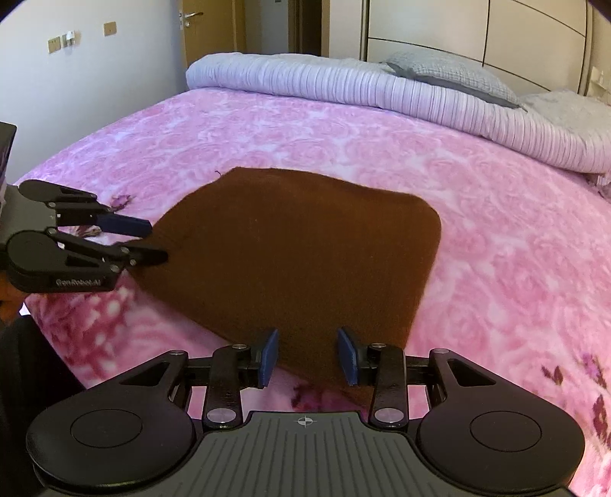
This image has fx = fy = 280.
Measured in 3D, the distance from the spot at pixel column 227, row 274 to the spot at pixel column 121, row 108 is 172.9 centimetres.
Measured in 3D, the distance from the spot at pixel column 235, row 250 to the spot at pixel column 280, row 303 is 9.6 centimetres.
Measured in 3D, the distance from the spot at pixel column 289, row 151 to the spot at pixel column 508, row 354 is 48.6 centimetres.
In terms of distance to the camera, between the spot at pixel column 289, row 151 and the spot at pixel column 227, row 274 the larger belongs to the spot at pixel column 289, row 151.
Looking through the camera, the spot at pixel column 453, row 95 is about 61.8 centimetres away.
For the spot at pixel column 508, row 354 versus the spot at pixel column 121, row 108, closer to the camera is the spot at pixel column 508, row 354.
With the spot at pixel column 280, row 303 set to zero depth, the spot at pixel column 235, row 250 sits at 6.5 centimetres.
